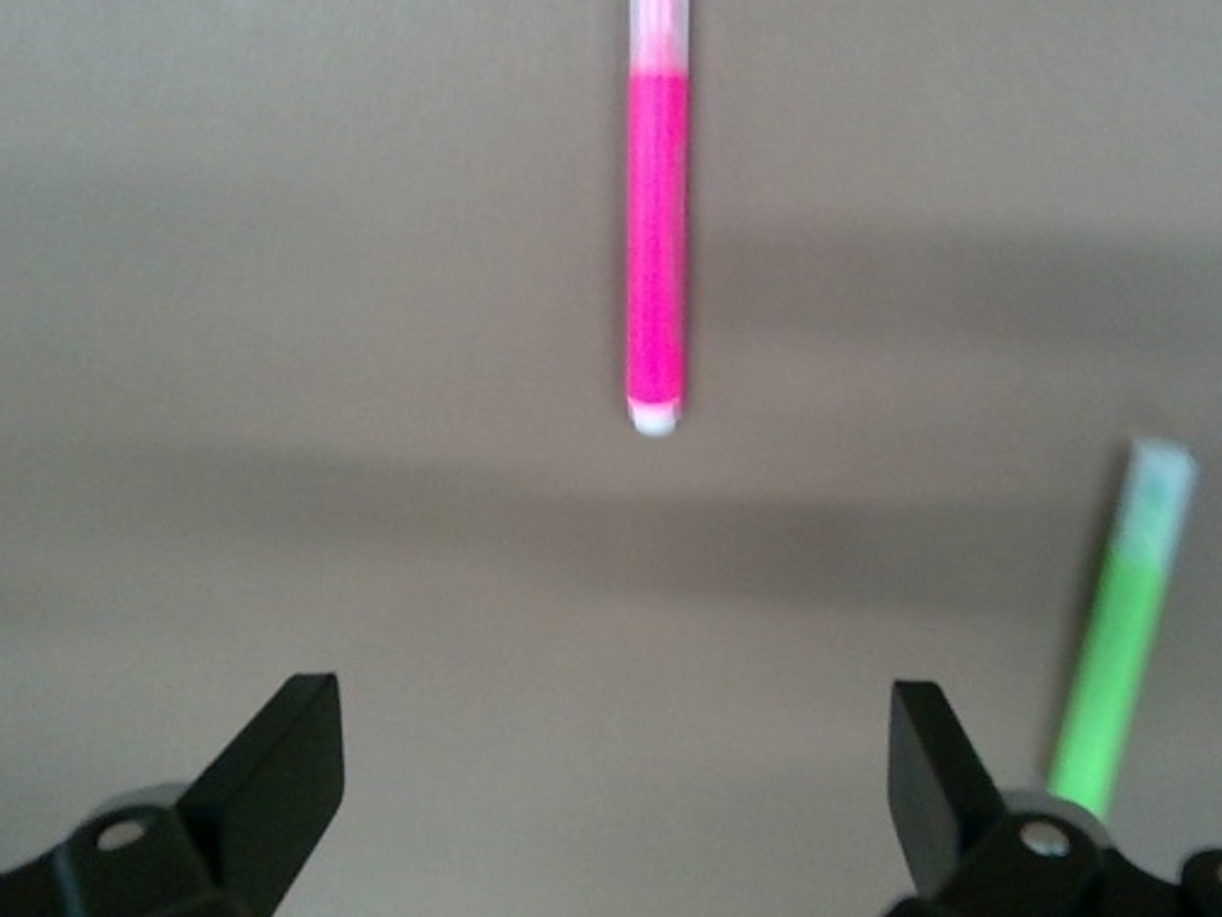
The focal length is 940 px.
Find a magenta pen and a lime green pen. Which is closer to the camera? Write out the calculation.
Magenta pen: at (660, 178), depth ≈ 25.4 cm
Lime green pen: at (1123, 631), depth ≈ 28.9 cm
Depths: 25.4 < 28.9
Answer: magenta pen
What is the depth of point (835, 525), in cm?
28.7
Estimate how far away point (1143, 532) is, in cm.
28.1
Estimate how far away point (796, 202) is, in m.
0.261
